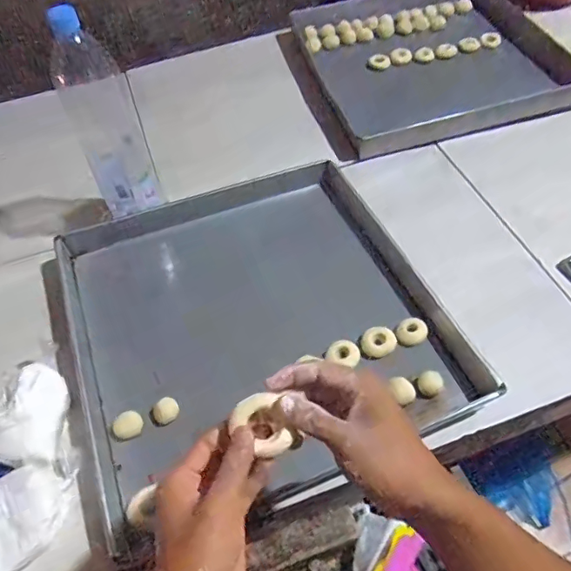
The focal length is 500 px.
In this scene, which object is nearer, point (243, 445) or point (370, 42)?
point (243, 445)

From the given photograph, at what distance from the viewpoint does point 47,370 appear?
0.606m

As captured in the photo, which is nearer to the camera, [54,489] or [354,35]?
[54,489]

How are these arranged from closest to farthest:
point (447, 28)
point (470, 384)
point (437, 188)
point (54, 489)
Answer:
point (54, 489), point (470, 384), point (437, 188), point (447, 28)

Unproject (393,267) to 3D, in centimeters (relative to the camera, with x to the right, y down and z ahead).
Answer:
(15.4, -2.5, 70.7)

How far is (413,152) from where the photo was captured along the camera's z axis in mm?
809

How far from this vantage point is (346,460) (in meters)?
0.358

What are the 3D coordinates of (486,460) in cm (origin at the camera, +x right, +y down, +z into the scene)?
(56.2, 48.9, 139.0)

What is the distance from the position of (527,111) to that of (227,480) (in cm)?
98.0

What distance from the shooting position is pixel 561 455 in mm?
1411

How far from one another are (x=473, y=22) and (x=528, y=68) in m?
0.174

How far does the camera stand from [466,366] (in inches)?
24.27

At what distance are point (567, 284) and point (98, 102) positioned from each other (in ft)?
2.298

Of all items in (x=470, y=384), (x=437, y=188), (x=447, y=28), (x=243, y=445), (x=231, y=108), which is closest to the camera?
(x=243, y=445)

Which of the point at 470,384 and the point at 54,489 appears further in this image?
the point at 470,384

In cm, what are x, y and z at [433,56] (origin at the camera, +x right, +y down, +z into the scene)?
(31.0, -47.9, 103.5)

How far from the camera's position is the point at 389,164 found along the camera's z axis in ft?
2.729

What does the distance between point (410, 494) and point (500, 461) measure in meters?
1.214

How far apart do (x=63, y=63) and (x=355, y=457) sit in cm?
57.2

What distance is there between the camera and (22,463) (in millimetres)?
564

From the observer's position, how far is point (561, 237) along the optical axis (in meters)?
1.330

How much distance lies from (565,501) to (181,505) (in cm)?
140.2

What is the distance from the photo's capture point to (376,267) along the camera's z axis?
2.376 feet
